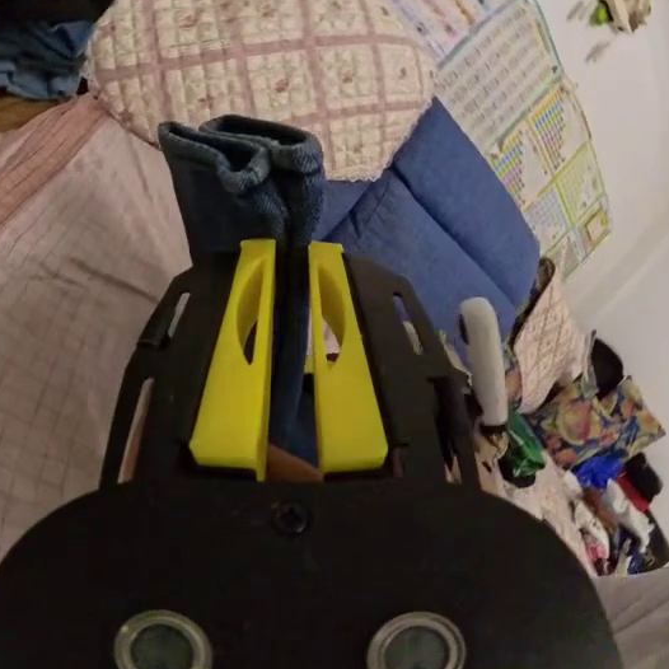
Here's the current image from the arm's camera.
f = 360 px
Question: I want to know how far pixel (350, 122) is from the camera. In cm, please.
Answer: 71.5cm.

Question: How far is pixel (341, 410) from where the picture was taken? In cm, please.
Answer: 7.7cm.

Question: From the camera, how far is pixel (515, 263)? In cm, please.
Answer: 134.8cm.

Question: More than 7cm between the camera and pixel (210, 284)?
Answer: Yes.

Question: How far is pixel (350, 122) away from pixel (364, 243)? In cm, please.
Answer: 31.9cm.

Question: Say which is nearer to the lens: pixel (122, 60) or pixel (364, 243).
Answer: Pixel (122, 60).

